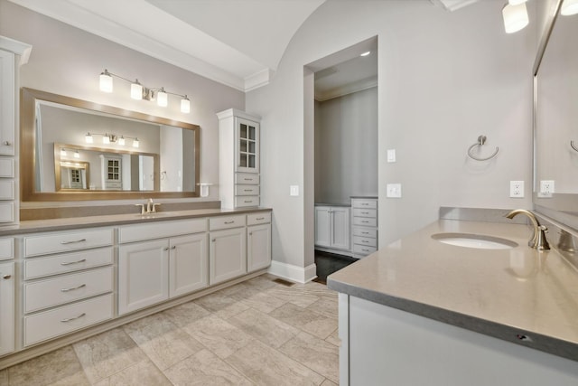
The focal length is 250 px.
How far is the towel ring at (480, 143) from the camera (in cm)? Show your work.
Opposite edges: (486, 136), (468, 157)
Actual size: about 20.1 cm
Apparent size = sqrt((486 - 468)^2 + (157 - 136)^2) = 28 px
Depth = focal length * actual size / apparent size = 250 * 20.1 / 28 = 179.5 cm
